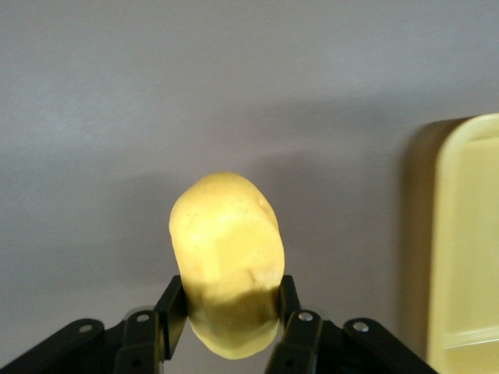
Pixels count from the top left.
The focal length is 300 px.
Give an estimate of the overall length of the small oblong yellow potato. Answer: 8.8 cm
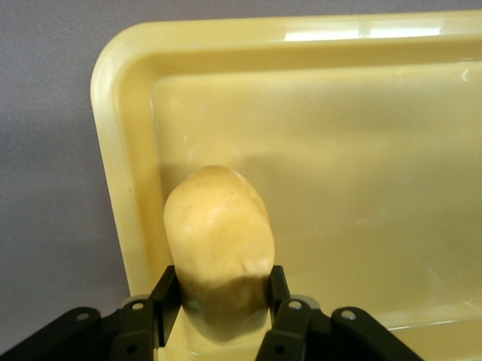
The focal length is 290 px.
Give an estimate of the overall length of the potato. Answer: 8.4 cm
